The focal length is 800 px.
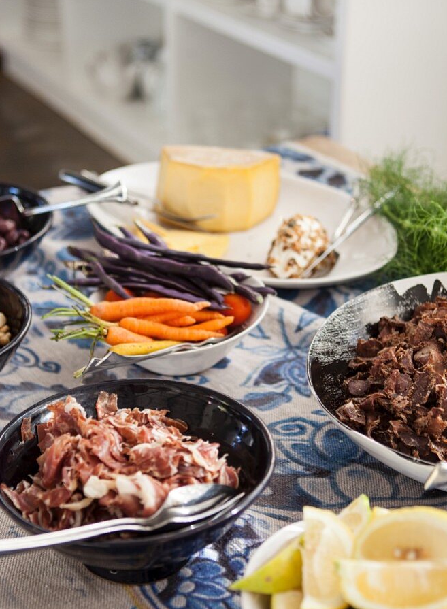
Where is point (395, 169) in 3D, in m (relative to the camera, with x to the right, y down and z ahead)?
(0.30, -0.23, 1.39)

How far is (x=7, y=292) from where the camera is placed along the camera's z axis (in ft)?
3.31

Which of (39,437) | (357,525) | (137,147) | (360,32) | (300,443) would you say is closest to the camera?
(357,525)

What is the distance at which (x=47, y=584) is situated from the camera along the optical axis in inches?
28.5

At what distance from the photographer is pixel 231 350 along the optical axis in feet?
3.53

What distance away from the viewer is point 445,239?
1.17 meters

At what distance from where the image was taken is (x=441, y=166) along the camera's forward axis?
2.38 m

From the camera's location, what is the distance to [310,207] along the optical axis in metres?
1.46

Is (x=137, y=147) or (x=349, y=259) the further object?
(x=137, y=147)

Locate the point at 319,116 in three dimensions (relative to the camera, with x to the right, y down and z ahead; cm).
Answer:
(39, -76, 324)

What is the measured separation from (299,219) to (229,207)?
18 centimetres

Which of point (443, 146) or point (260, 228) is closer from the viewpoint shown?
point (260, 228)

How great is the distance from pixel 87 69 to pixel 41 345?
3.09 metres

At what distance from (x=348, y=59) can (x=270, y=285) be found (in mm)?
1151

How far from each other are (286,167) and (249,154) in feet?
0.81

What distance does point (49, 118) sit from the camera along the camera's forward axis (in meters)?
4.26

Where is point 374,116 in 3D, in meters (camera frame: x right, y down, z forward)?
(0.42, -0.52, 2.22)

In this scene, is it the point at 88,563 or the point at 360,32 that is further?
the point at 360,32

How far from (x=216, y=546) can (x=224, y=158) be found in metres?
0.83

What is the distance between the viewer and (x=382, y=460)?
0.78 metres

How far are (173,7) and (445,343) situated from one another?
2342mm

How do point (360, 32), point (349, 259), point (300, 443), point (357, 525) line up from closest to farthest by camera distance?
1. point (357, 525)
2. point (300, 443)
3. point (349, 259)
4. point (360, 32)

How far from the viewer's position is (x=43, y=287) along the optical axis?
104cm
